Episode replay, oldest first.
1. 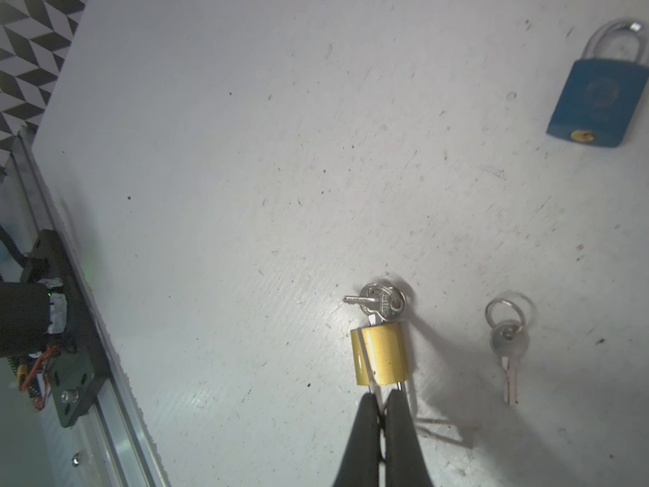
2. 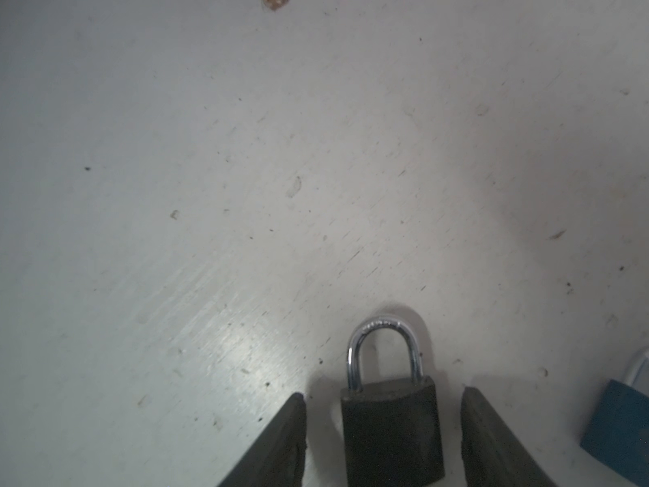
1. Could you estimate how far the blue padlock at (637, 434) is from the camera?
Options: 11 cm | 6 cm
6 cm
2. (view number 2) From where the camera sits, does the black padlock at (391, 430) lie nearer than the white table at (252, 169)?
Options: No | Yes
Yes
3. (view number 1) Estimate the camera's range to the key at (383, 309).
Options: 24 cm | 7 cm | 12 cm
12 cm
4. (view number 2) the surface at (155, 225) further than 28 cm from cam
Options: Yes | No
No
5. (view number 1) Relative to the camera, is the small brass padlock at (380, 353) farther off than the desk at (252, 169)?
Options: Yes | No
No
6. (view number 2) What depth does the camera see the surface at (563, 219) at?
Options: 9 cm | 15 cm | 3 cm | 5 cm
9 cm
